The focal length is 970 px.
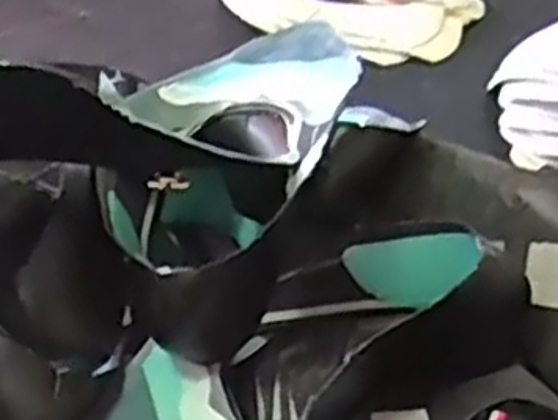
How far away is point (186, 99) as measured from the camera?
0.664m

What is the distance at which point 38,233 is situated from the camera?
0.564 m

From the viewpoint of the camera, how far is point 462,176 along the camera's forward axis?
678 millimetres

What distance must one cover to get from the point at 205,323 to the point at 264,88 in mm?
165

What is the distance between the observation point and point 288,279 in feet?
1.935

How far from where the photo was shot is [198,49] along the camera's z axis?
100.8 cm

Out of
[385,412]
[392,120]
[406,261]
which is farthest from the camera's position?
[392,120]

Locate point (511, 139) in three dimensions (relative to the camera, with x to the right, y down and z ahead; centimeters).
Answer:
(20.4, -6.2, 87.1)

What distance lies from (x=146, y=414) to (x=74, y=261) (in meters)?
0.104

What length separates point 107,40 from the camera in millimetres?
1021

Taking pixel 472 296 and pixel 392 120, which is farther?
pixel 392 120

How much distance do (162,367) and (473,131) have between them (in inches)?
16.94

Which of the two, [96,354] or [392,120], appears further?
[392,120]

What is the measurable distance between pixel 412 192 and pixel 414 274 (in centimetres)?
10.5

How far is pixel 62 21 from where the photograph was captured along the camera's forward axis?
106.6 centimetres

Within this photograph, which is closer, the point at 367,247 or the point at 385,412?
the point at 385,412

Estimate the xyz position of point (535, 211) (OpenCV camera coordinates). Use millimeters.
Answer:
(163, 1, 631)

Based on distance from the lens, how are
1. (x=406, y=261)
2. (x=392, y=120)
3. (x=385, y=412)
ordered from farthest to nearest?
(x=392, y=120) → (x=406, y=261) → (x=385, y=412)

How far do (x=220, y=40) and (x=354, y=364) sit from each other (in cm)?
59.8

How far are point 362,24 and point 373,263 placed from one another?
1.667ft

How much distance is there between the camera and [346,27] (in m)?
1.044

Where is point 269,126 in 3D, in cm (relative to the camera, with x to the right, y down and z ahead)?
(-0.6, -5.3, 62.8)

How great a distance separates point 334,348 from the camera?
1.953 ft
